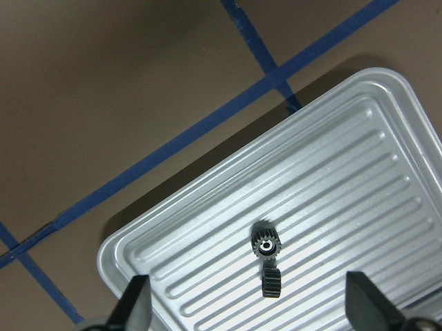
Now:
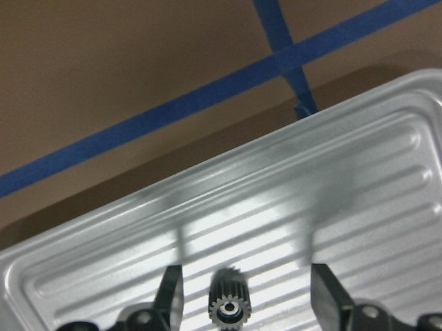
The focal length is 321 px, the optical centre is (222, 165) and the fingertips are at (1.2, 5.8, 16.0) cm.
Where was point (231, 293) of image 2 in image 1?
[266, 235]
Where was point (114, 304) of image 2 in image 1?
[189, 258]
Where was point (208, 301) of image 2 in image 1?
[251, 245]
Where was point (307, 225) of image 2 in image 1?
[308, 182]
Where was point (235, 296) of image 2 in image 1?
[268, 236]
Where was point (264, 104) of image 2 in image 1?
[266, 108]
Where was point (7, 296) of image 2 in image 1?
[117, 265]
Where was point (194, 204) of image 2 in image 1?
[231, 181]
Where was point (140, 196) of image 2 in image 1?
[195, 183]
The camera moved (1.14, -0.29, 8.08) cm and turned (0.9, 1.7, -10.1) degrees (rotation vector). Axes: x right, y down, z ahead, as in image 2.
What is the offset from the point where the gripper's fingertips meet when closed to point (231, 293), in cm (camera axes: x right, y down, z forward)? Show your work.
In image 1: (266, 235)
Lens distortion: small
Without the rotation = (266, 235) rotated by (-0.9, -1.7, 10.1) degrees = (243, 246)
Shift in y = 246 - 293 = -47 px
Pixels from centre = 246 - 165 = 81 px
Depth = (focal length * move down - pixels from centre * move ahead) / shift = (321 * (-0.29) - 81 * 8.08) / (-47) = (-93.09 - 654.48) / (-47) = -747.57 / (-47) = 15.9 cm
Right of the camera = (x - centre x) * depth / focal length = (231 - 222) * 15.9 / 321 = 0.4 cm
Down from the camera = (y - centre y) * depth / focal length = (293 - 165) * 15.9 / 321 = 6.3 cm
Offset = (right, down, depth) - fingertips = (0.4, 6.3, 15.9) - (1.2, 5.8, 16.0) = (-0.8, 0.5, -0.1) cm
Would the fingertips close on that exact spot? yes
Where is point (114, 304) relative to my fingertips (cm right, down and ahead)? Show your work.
In image 1: (189, 258)
Lens distortion: small
Without the rotation = (189, 258) rotated by (-0.9, -1.7, 10.1) degrees = (163, 256)
Shift in x = 163 - 114 = 49 px
Pixels from centre = 163 - 222 = -59 px
Depth = (focal length * move right - pixels from centre * move ahead) / shift = (321 * 1.14 - (-59) * 8.08) / 49 = (365.94 - (-476.72)) / 49 = 842.66 / 49 = 17.2 cm
Right of the camera = (x - centre x) * depth / focal length = (114 - 222) * 17.2 / 321 = -5.8 cm
Down from the camera = (y - centre y) * depth / focal length = (304 - 165) * 17.2 / 321 = 7.4 cm
Offset = (right, down, depth) - fingertips = (-5.8, 7.4, 17.2) - (1.2, 5.8, 16.0) = (-7.0, 1.6, 1.2) cm
Would the fingertips close on that exact spot? no
